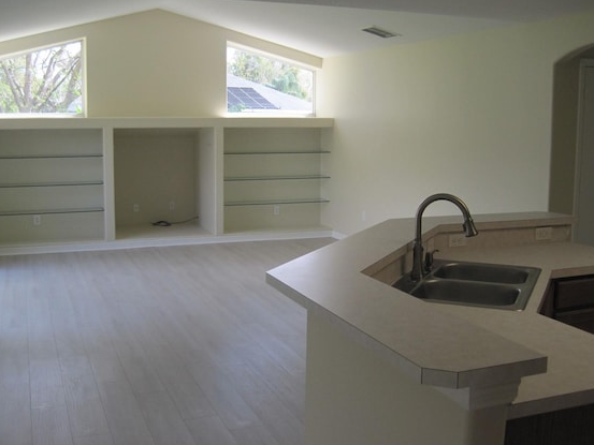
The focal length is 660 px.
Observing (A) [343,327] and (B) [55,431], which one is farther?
(B) [55,431]

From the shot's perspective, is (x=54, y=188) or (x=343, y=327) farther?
(x=54, y=188)

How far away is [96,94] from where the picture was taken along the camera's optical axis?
800cm

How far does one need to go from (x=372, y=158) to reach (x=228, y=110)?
216cm

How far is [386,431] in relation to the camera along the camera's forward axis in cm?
175

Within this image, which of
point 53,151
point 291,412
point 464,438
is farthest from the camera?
point 53,151

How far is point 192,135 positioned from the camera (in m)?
9.03

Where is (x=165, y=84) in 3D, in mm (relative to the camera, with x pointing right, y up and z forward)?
(-1668, 1764, 8363)

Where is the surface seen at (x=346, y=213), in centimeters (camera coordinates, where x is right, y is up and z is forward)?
(64, 11, 859)

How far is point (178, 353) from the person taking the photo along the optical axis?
14.3ft

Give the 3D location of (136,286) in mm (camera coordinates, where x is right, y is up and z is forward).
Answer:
(-1489, -599, 6142)

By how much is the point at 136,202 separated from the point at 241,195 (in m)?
1.40

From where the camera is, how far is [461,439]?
4.72ft

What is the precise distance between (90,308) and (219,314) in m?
1.10

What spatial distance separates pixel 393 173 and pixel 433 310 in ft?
18.7

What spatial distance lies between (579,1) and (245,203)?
5.43 metres

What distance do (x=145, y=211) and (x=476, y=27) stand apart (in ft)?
16.5

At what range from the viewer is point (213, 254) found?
7635 millimetres

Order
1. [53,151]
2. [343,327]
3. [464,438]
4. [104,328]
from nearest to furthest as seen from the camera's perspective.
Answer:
[464,438] → [343,327] → [104,328] → [53,151]

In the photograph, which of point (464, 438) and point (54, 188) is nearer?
point (464, 438)

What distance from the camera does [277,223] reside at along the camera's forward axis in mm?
9235

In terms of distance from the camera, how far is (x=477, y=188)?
19.8 ft

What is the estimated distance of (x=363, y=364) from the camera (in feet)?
6.05
